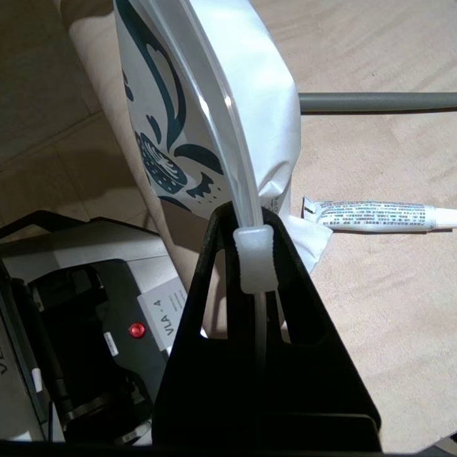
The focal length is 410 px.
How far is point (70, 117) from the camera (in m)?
1.19
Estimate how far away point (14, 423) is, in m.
0.31
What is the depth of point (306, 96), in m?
0.22
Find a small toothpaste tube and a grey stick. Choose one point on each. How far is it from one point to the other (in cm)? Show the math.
Small toothpaste tube: at (379, 216), depth ≈ 19.6 cm
Grey stick: at (435, 99), depth ≈ 21.3 cm
Offset across the image ≈ 7.2 cm
Depth offset = 21.3 − 19.6 = 1.7 cm
Distance = √(offset across the image² + depth offset²) = √(7.2² + 1.7²) = 7.4 cm
